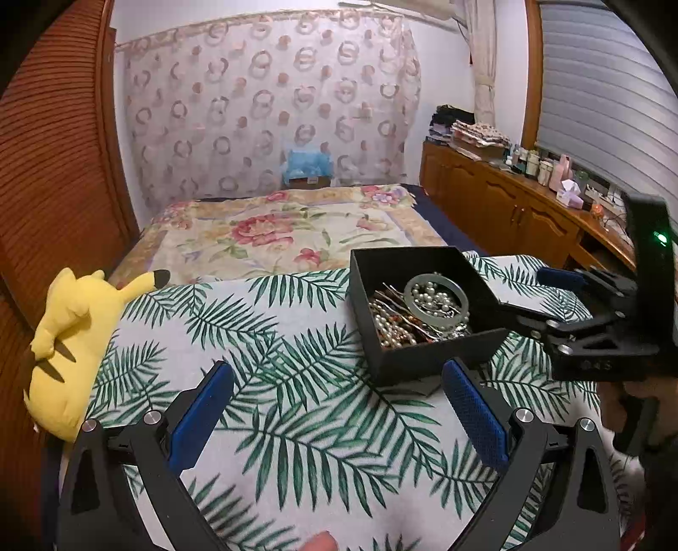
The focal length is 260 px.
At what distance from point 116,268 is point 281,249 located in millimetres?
659

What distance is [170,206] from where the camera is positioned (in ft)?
3.735

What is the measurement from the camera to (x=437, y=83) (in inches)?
60.27

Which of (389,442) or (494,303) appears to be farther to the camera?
(494,303)

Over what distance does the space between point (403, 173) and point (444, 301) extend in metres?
2.033

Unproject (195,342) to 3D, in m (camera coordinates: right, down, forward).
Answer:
(-0.149, 0.056, 0.237)

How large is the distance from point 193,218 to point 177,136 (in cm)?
100.0

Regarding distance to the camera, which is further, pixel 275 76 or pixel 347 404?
pixel 275 76

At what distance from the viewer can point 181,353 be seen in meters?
0.226

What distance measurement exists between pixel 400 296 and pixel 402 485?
0.188m

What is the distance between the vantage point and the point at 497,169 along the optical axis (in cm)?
125.1

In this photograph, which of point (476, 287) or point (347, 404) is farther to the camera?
point (476, 287)

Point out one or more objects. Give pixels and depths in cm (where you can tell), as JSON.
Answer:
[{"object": "yellow plush toy", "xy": [76, 335]}, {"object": "pale green bangle", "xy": [409, 293]}, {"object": "floral cover", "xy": [276, 229], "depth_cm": 101.9}, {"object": "slatted wooden door", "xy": [51, 170]}, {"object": "wooden cabinet", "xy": [509, 208], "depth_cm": 120.5}, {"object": "leaf-print cloth", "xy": [276, 339], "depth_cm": 24.8}]

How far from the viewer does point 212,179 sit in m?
1.717

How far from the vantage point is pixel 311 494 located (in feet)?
0.464

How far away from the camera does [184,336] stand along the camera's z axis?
0.796 feet

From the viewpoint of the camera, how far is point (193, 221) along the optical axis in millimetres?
1063

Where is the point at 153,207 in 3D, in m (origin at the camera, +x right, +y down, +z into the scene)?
(-1.543, -0.677, 1.692)
